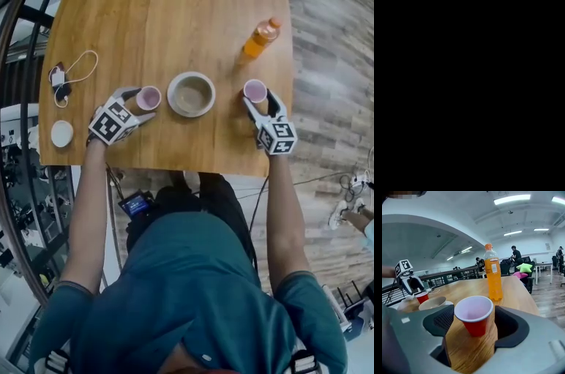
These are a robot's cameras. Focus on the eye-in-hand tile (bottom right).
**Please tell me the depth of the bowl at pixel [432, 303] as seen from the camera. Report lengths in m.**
The depth is 0.23 m.

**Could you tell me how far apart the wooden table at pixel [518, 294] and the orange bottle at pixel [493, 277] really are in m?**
Around 0.16 m.

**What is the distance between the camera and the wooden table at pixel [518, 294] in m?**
0.22 m, roughly.

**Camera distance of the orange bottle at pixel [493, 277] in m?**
0.21 m, roughly.

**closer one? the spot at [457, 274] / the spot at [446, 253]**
The spot at [457, 274] is closer.

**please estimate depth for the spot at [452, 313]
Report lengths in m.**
Depth: 0.08 m.

